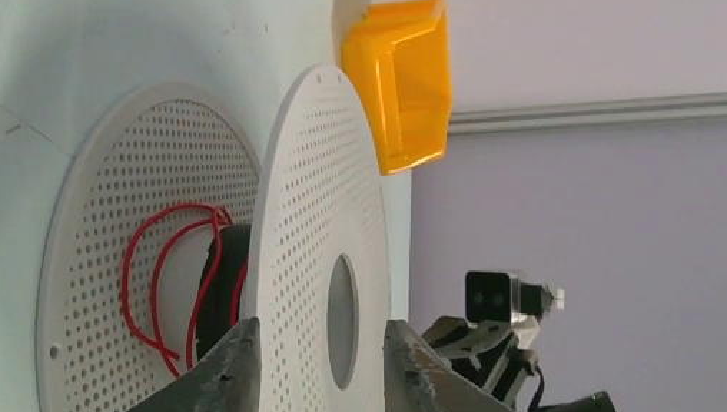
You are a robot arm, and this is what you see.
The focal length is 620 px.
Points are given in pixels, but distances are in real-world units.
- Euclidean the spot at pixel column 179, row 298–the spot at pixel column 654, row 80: 32.6 inches
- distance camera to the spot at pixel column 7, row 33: 6.3 inches
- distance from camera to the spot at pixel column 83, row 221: 7.3 inches
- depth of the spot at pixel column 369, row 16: 23.9 inches
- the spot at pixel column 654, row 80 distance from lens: 34.9 inches
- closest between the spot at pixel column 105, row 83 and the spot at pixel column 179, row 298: the spot at pixel column 105, row 83
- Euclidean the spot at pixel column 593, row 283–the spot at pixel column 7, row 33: 33.3 inches
